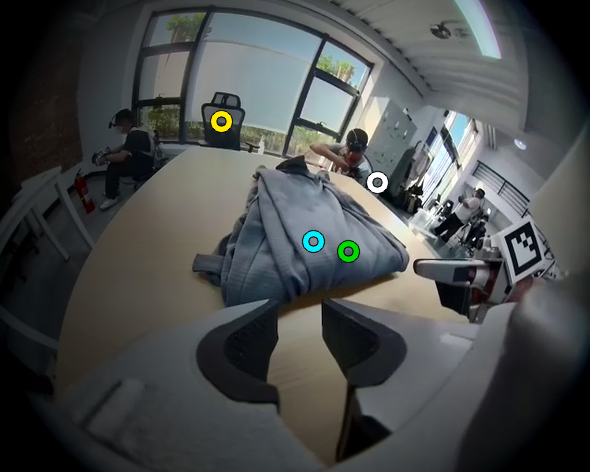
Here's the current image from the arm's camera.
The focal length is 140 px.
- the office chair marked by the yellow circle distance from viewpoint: 1180 millimeters
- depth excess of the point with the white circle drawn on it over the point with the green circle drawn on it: 1944 millimeters
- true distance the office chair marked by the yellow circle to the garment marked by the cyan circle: 1798 millimeters
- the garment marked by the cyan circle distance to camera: 191 millimeters
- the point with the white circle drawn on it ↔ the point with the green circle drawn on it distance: 2507 millimeters
